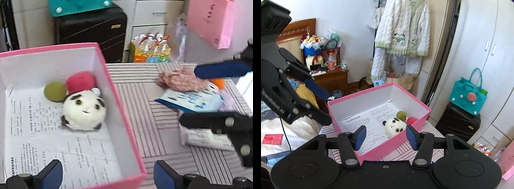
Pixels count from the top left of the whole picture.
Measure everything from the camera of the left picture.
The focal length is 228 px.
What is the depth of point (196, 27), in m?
1.12
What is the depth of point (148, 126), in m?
0.45
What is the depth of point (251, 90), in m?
1.05
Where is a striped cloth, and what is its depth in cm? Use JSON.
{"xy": [190, 167], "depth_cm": 39.4}
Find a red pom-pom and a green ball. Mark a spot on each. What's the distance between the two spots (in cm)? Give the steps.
Red pom-pom: at (80, 81), depth ≈ 46.0 cm
Green ball: at (55, 91), depth ≈ 45.0 cm
Gap in the image plane ≈ 5.5 cm
Depth gap = 46.0 − 45.0 = 1.0 cm
Distance = √(gap in the image plane² + depth gap²) = √(5.5² + 1.0²) = 5.6 cm
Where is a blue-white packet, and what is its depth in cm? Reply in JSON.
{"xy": [192, 102], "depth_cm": 45.3}
